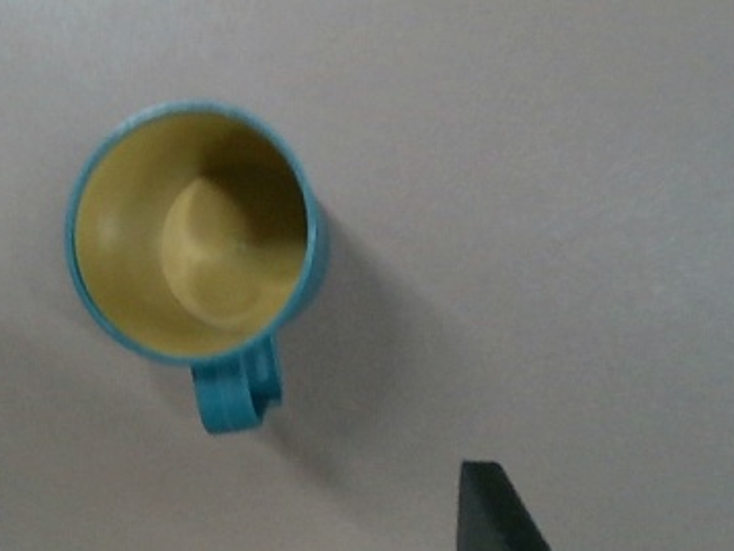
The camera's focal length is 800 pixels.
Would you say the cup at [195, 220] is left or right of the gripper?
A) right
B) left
B
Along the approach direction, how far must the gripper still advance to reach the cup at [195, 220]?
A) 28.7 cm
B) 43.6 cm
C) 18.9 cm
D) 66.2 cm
C
